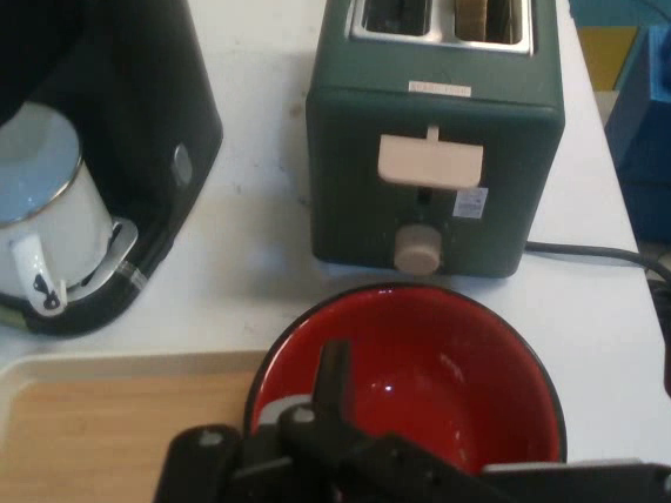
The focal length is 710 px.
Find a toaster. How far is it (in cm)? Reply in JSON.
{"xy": [435, 104], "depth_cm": 33.9}
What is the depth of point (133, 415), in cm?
40.1
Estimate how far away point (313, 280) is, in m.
0.459
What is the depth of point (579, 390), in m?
0.425
